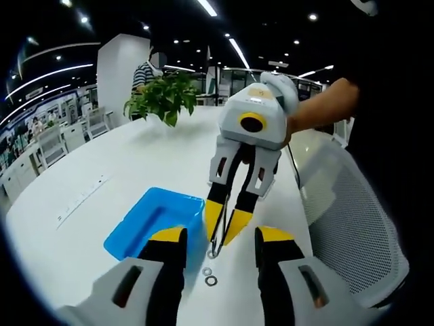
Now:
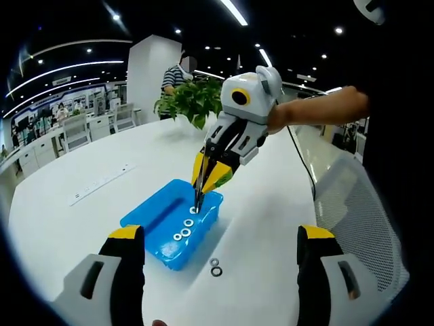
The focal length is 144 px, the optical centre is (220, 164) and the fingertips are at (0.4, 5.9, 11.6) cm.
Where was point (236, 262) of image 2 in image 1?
[229, 269]
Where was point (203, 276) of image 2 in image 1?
[198, 286]
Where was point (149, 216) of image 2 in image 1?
[132, 232]
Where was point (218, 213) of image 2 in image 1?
[202, 219]
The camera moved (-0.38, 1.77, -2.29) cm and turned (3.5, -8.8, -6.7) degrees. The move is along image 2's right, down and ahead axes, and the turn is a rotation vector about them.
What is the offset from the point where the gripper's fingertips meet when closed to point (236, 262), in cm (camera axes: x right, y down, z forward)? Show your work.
In image 1: (229, 269)
Lens distortion: too large to triangulate
Estimated depth ≈ 19.6 cm
Right of the camera ≈ 2.7 cm
Down from the camera ≈ 16.3 cm
From the fingertips = (right, down, depth) − fingertips = (2.7, 16.3, 19.6) − (0.4, 5.9, 11.6) = (2.3, 10.4, 8.0) cm
Would the fingertips close on that exact spot? no
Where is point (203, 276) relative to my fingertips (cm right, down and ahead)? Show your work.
In image 1: (198, 286)
Lens distortion: too large to triangulate
Estimated depth ≈ 17.0 cm
Right of the camera ≈ -2.6 cm
Down from the camera ≈ 17.2 cm
From the fingertips = (right, down, depth) − fingertips = (-2.6, 17.2, 17.0) − (0.4, 5.9, 11.6) = (-3.0, 11.3, 5.4) cm
Would the fingertips close on that exact spot? no
